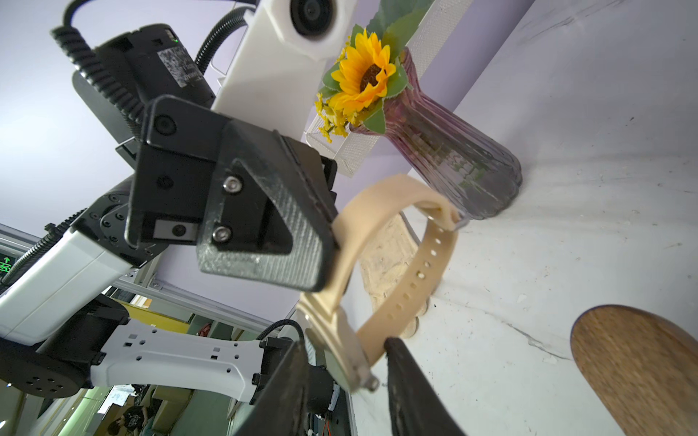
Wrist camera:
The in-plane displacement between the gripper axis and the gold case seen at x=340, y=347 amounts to 0.002 m to the left and 0.025 m up.
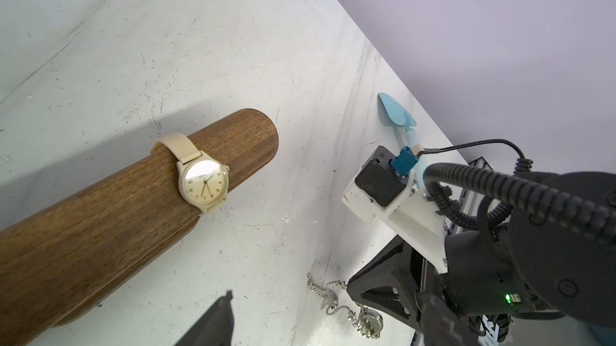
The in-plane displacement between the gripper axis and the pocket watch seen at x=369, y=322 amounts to 0.040 m to the right and 0.184 m down.
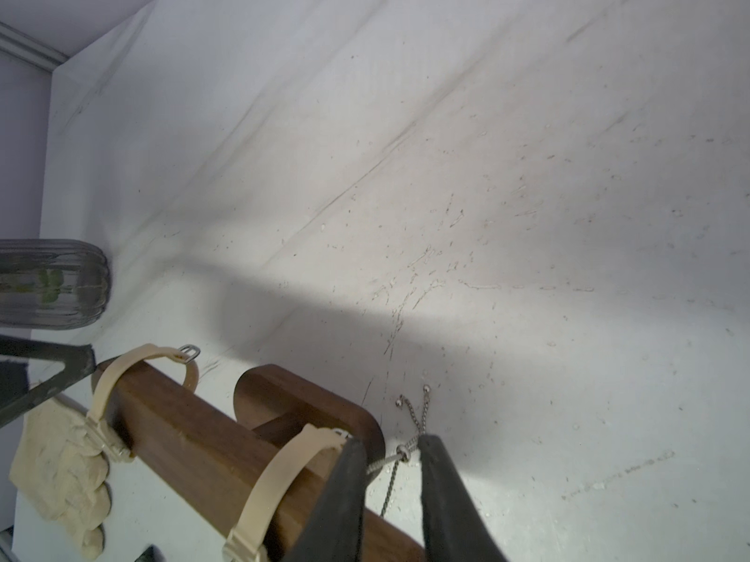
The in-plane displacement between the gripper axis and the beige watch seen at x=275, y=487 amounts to 0.049 m to the left and 0.048 m down.
